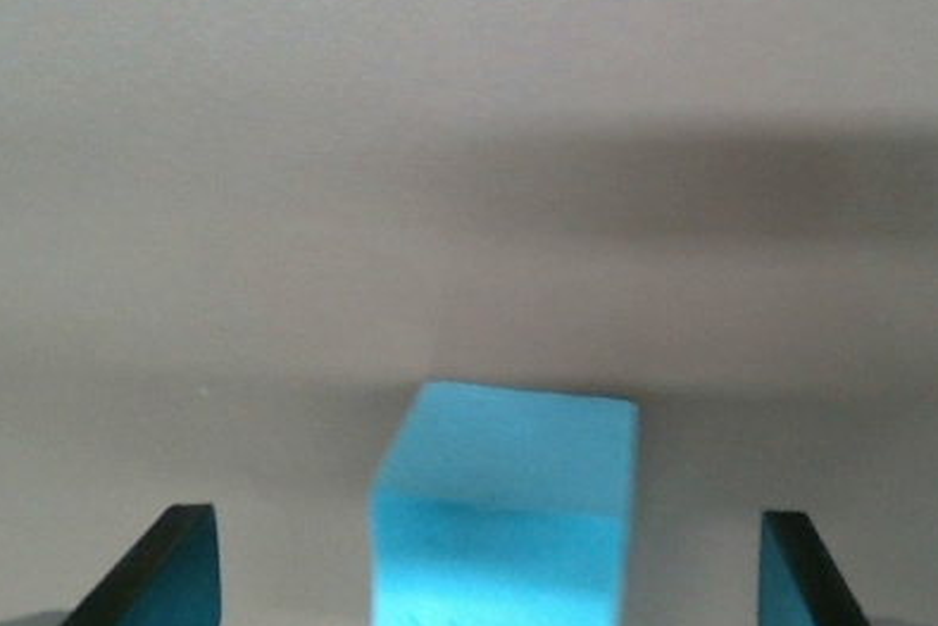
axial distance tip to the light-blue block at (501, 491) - 5.0 cm
